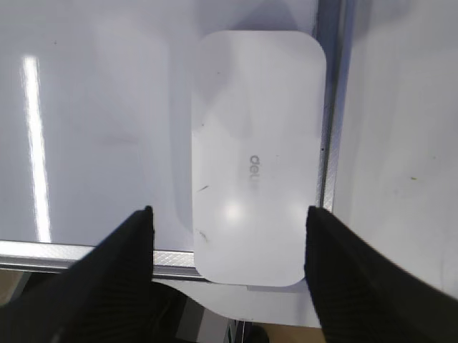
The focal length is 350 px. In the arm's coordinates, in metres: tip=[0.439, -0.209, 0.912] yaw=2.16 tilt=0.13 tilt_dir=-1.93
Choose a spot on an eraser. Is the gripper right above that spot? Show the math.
Eraser: pixel (257, 158)
Going straight down, the gripper lands at: (232, 178)
Error right in the image ≈ 0.012 m
Error up in the image ≈ 0.010 m
Image right, in the arm's axes = (cos(yaw), sin(yaw)) = (cos(2.16), sin(2.16)) = (-0.556, 0.831)
Image up, in the arm's axes = (-sin(yaw), cos(yaw)) = (-0.831, -0.556)
Move = error right · image right + error up · image up = 0.012 · (-0.556, 0.831) + 0.010 · (-0.831, -0.556) = (-0.015, 0.004) m
New position = tip + move = (0.439, -0.209) + (-0.015, 0.004) = (0.424, -0.205) m
Length of the move = √((-0.015)² + 0.004²) = 0.016 m
Lined up (within 0.02 m)? 0.016 < 0.02, so yes
